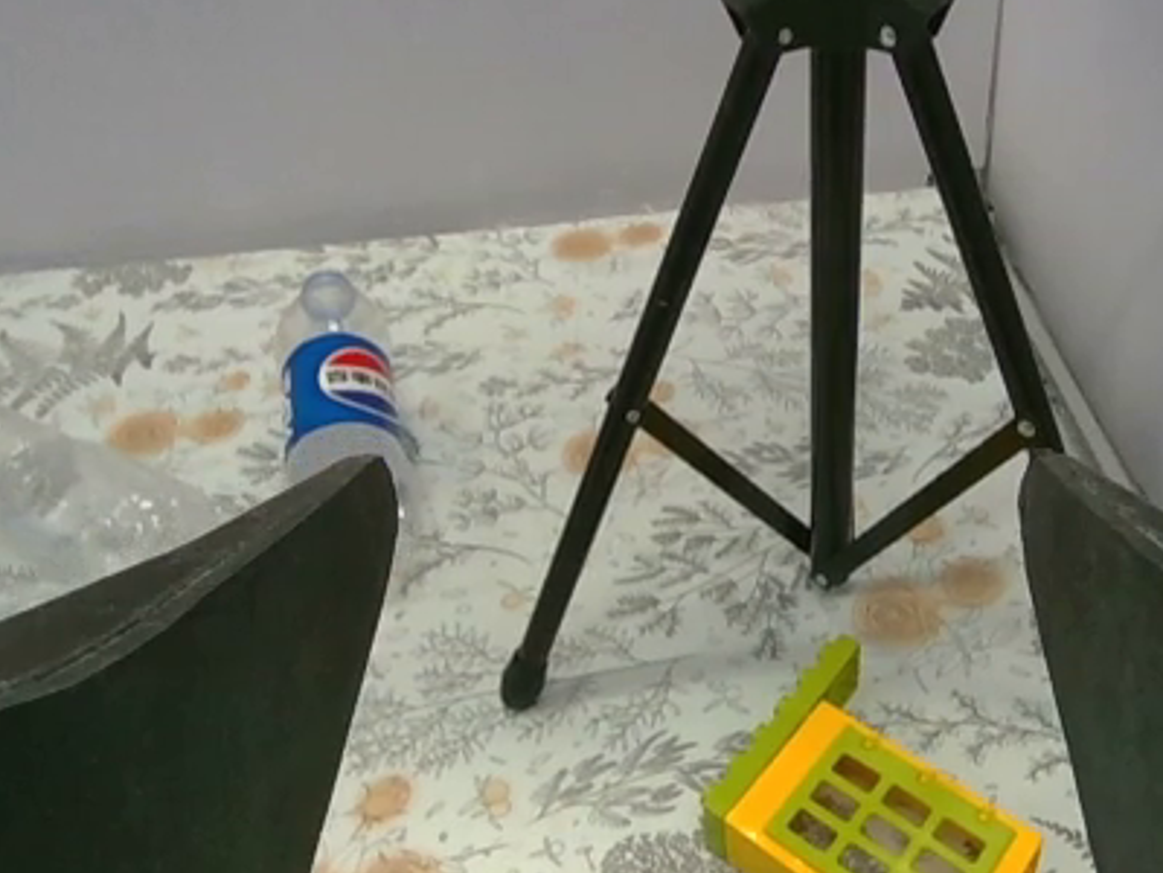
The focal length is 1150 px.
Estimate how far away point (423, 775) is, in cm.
46.9
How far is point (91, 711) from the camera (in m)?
0.078
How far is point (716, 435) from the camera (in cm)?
62.1
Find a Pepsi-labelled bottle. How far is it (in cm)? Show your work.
Pixel: (330, 336)
Opposite edges: (282, 389), (389, 384)
Size in the image = sqrt((389 - 282)**2 + (389 - 384)**2) = 107 px
Real size ~ 5.3 cm
Depth = focal length * real size / size in the image = 1150 * 5.3 / 107 = 57.0 cm
